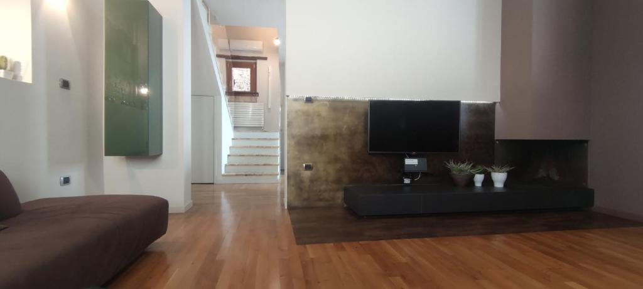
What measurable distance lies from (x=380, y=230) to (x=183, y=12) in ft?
11.5

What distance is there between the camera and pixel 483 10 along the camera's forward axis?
4082 millimetres

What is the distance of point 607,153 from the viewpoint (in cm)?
362

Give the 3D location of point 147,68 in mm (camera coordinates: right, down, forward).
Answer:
(-1943, -847, 3219)

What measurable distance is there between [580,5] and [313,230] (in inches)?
172

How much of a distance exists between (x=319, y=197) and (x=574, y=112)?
351 centimetres

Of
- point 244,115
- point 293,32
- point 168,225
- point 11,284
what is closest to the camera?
point 11,284

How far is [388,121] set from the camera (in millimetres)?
3807

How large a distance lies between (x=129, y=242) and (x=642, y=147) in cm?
515

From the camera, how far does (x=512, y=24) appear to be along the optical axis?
12.8ft

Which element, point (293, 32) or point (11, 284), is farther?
point (293, 32)

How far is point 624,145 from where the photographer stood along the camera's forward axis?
3.44 meters

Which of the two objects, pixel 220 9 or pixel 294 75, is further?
pixel 220 9

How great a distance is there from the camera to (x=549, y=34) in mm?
3609

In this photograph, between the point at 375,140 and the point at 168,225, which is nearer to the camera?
the point at 168,225

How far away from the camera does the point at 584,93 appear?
3760 millimetres

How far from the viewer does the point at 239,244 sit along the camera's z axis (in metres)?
2.53

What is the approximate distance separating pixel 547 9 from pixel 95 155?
604 centimetres

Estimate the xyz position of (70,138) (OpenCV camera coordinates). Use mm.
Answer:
(-2987, -67, 3428)

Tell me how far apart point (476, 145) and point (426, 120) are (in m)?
0.98

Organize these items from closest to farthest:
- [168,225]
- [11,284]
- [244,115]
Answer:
[11,284], [168,225], [244,115]

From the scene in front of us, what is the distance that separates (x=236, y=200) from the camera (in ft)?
14.4

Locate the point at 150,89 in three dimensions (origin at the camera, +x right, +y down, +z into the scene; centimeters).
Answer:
(-196, -63, 331)
